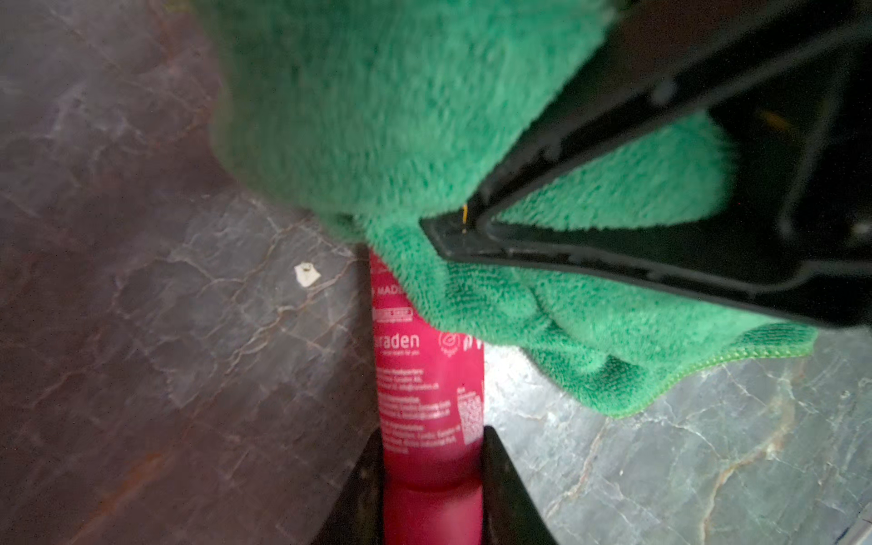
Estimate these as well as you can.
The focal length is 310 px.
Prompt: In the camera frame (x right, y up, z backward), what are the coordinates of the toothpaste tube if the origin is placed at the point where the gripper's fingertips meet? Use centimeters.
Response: [-0.2, 2.3, 1.9]

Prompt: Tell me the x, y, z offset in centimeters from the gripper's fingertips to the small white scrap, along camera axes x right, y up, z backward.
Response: [-4.0, 4.9, -0.2]

